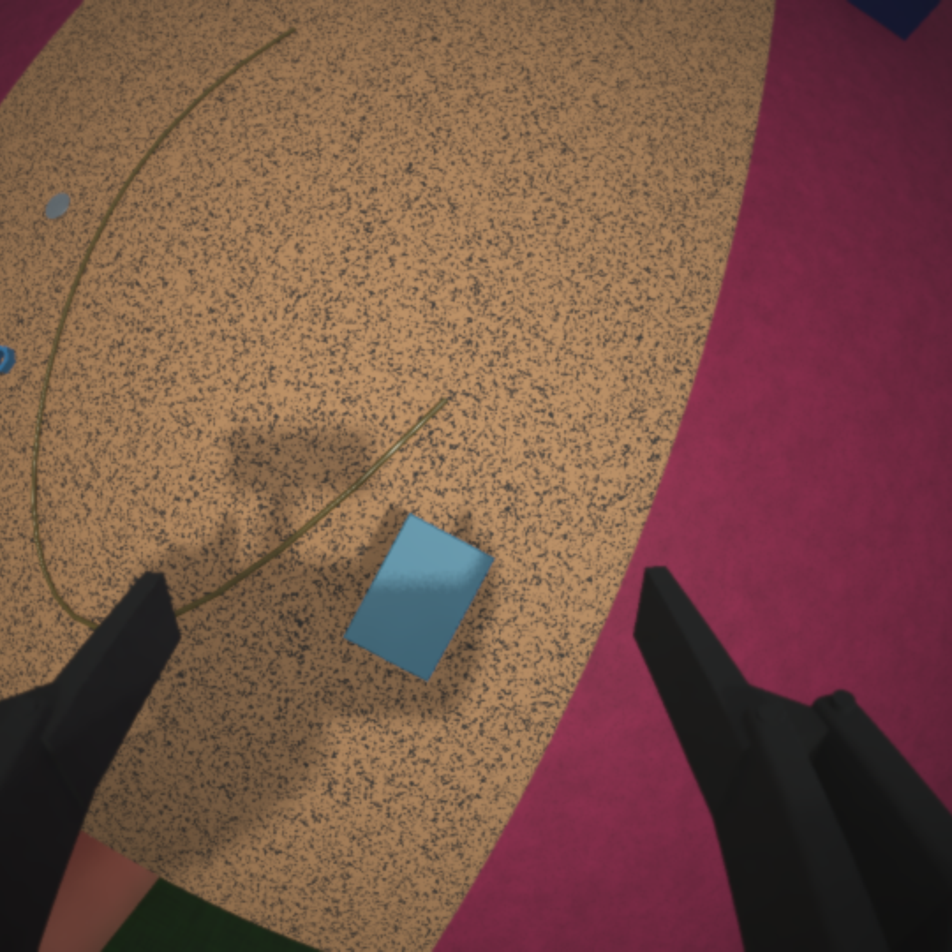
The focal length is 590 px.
the coin camera distance: 0.318 meters
pixel (268, 707) offset above or below gripper aim (wrist camera): down 0.148 meters
pixel (254, 595) from gripper fingertips: 0.191 meters
Aim at the coin image vertical direction: up
